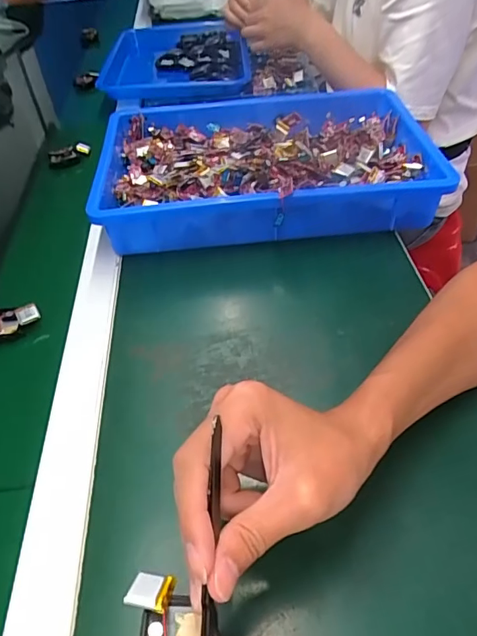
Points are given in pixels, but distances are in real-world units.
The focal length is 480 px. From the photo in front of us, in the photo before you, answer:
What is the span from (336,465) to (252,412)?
2.05 inches

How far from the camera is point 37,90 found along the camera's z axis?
1.486 metres

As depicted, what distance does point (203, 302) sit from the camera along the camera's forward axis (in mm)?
467

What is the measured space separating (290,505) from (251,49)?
772mm

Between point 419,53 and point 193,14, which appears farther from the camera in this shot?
point 193,14

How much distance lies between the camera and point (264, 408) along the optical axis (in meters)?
0.251

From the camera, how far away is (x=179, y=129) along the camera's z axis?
24.60 inches

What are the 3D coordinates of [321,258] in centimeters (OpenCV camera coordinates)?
(8.7, -6.2, 50.5)

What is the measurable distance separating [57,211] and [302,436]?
1.911 feet

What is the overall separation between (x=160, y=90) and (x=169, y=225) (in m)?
0.383

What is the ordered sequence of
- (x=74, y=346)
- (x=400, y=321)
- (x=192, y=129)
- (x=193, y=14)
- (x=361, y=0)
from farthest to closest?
1. (x=193, y=14)
2. (x=361, y=0)
3. (x=192, y=129)
4. (x=74, y=346)
5. (x=400, y=321)

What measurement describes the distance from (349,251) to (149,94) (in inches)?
17.95

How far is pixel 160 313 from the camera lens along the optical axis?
46.1 cm

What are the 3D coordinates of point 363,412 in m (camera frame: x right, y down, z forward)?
(0.075, 0.056, 0.286)

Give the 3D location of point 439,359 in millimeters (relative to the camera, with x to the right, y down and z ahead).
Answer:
(137, 28, 328)

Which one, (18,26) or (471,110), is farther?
(18,26)

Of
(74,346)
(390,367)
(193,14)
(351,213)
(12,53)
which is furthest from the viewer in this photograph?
(12,53)

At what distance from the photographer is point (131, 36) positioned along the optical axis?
923 millimetres

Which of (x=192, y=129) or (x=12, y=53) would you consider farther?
(x=12, y=53)

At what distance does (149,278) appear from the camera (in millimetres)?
505

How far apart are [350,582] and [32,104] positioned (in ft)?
5.470

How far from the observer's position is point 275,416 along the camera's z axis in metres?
0.252

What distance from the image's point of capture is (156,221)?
47.7cm
